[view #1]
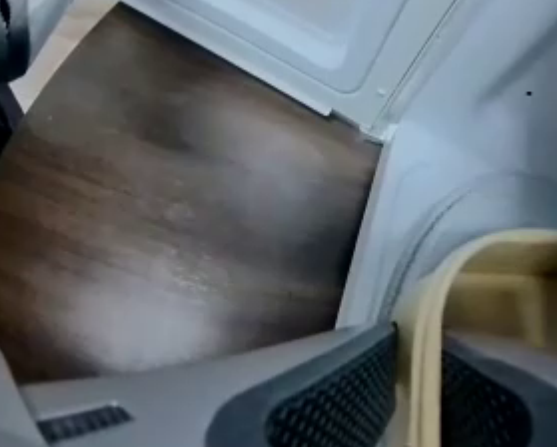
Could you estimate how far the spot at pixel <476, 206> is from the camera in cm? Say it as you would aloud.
Sixteen centimetres.
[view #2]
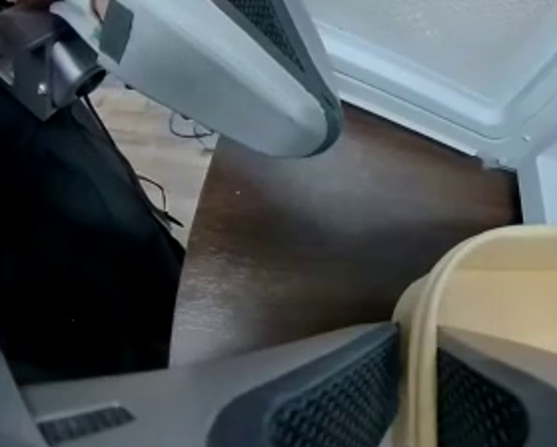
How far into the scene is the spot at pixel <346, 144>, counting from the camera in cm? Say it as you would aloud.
Twenty-four centimetres.
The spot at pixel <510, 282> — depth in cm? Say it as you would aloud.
Twelve centimetres.
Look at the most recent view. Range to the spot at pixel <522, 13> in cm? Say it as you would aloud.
Eleven centimetres.
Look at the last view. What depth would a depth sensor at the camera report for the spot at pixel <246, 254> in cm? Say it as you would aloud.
Twenty-one centimetres.
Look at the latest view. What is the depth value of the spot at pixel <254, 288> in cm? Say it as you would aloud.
Twenty-one centimetres.
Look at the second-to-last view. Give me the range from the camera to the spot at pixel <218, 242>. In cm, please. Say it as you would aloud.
Twenty centimetres.
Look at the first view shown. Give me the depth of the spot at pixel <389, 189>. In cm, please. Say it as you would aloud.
Sixteen centimetres.
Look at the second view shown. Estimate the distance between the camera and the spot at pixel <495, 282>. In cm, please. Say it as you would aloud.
Twelve centimetres.
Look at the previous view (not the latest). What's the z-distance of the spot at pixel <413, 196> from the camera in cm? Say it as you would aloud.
Sixteen centimetres.
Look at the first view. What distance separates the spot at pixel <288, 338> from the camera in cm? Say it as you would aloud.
Eighteen centimetres.
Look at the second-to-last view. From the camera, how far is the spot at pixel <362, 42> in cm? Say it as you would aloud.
Fifteen centimetres.
